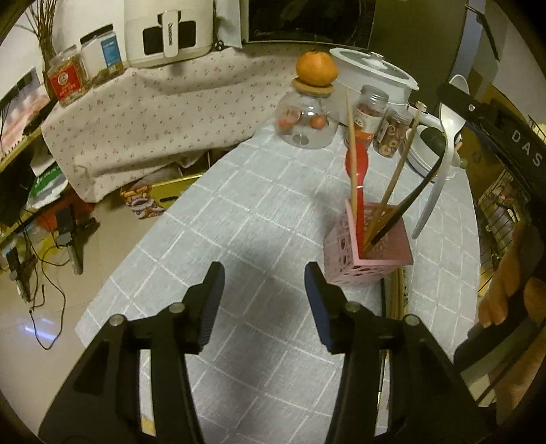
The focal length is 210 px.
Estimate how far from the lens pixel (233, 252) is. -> 28.6 centimetres
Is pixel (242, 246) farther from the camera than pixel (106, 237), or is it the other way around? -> pixel (106, 237)
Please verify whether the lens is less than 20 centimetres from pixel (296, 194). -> no
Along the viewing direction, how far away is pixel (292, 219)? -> 31.9 centimetres
